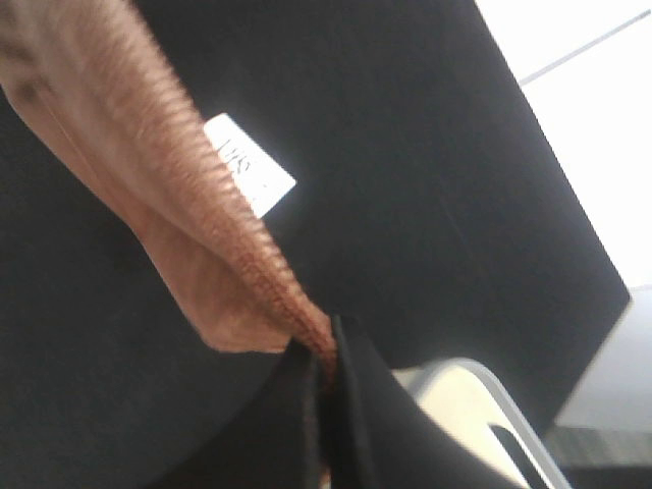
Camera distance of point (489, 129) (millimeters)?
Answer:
741 mm
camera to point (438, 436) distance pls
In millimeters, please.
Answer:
72 mm
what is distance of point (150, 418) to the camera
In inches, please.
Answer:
16.7 in
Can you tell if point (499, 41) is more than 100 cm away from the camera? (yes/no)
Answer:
no
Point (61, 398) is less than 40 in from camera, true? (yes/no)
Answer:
yes
